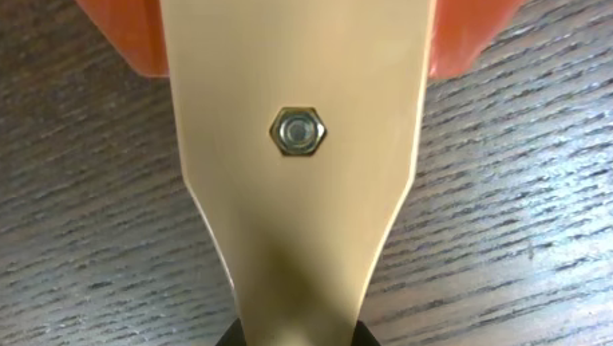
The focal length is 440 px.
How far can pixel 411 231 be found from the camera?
0.284 feet

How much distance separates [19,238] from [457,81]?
9.1 centimetres

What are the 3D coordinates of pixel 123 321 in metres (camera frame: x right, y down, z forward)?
(-0.042, 0.034, 0.097)

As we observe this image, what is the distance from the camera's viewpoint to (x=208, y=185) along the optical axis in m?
0.067

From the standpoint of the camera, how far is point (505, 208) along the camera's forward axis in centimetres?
8.4

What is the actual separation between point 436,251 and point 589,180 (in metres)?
0.031

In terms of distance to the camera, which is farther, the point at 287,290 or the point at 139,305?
the point at 139,305

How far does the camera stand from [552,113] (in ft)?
0.253

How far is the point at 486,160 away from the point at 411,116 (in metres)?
0.025

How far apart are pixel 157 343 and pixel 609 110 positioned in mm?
104

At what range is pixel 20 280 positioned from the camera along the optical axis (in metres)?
0.093

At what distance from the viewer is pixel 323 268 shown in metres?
0.072

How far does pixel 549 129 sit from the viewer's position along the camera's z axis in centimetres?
7.8

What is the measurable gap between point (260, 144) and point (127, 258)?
0.046 meters

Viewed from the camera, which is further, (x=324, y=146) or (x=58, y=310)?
(x=58, y=310)

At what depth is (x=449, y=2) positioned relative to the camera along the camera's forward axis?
0.061 meters

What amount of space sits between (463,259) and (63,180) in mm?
81

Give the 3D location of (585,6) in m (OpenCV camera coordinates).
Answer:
(0.044, -0.026, 0.070)

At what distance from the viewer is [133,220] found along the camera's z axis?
87 millimetres

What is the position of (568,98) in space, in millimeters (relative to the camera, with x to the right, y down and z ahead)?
(45, -13, 76)

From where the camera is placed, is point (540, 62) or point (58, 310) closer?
point (540, 62)
